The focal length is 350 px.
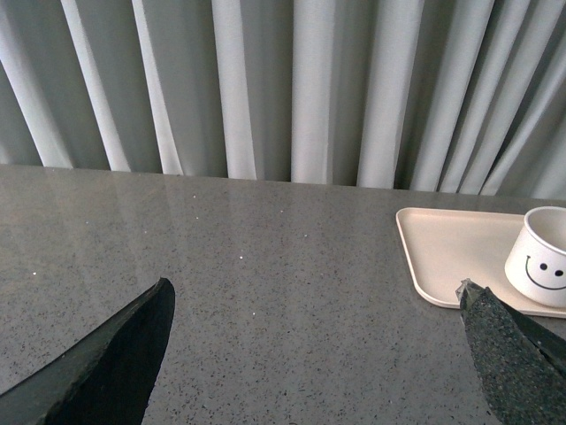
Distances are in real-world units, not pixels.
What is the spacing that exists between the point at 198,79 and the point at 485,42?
467mm

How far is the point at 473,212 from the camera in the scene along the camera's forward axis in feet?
1.922

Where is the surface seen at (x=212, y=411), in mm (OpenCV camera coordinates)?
(-61, 168, 305)

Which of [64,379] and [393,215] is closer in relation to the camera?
[64,379]

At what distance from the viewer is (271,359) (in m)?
0.351

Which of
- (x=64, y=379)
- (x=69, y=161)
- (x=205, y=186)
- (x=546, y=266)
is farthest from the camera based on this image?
(x=69, y=161)

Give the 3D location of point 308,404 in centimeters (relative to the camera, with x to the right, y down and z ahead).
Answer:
(2.3, 16.6, 31.3)

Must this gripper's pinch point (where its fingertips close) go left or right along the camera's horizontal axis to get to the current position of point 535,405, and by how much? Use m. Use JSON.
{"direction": "right", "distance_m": 0.044}

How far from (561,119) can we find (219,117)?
0.608 metres

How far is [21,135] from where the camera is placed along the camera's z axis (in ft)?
2.422

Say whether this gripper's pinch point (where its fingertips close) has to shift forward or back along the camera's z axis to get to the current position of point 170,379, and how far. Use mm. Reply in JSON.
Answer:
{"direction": "forward", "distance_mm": 229}

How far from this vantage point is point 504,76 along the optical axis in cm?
54.1

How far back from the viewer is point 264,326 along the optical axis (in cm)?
38.7

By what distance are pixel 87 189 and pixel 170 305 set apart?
679 mm

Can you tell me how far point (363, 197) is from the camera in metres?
0.657

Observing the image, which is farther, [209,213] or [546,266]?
[209,213]

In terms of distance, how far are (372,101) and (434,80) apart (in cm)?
10.4

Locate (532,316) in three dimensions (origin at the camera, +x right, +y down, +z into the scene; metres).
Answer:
(0.290, 0.114, 0.405)

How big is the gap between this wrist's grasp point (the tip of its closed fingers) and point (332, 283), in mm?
356

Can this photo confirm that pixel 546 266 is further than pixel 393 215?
No

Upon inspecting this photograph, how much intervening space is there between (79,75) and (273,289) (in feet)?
1.827

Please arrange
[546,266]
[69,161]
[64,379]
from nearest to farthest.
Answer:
[64,379] < [546,266] < [69,161]

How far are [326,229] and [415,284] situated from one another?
0.550ft

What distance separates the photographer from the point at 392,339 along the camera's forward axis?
0.375 m

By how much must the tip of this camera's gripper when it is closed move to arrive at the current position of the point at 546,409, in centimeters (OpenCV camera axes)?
(4.4, 1.7, -3.2)

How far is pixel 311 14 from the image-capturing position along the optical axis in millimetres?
519

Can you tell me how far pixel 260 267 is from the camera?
0.475 m
